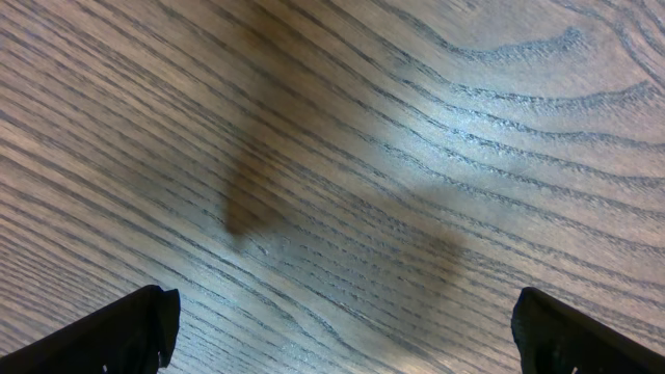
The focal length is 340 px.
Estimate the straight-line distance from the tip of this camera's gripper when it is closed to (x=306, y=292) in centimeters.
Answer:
3.6

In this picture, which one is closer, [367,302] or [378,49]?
[378,49]

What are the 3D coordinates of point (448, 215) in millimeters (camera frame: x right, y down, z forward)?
(41, 10, 121)

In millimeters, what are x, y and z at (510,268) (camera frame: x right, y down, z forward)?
(66, 30, 125)

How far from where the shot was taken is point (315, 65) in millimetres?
111

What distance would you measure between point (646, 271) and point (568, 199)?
43 millimetres

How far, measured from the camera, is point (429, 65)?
0.110 metres

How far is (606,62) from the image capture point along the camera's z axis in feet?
0.355

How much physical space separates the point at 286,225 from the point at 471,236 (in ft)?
0.222

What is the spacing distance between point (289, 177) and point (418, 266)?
0.058 meters

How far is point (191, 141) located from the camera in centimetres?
11.7

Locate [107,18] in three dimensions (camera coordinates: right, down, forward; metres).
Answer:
(-0.074, -0.055, 0.109)

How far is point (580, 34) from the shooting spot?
4.20 inches

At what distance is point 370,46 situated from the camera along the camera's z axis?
0.358ft

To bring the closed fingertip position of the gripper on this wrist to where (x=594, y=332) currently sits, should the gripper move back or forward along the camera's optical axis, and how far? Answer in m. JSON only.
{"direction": "back", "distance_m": 0.028}

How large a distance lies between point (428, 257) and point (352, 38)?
3.19 inches

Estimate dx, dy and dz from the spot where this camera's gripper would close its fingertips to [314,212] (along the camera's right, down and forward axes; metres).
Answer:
(-0.006, -0.025, 0.027)

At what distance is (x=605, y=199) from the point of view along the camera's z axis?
119mm

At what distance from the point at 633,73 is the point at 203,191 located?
150mm

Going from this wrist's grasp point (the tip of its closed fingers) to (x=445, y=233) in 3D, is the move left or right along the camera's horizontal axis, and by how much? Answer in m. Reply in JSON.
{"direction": "right", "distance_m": 0.042}

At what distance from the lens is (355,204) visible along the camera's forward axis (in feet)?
0.397

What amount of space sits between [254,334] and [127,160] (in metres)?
0.081

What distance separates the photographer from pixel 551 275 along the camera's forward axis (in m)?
0.126
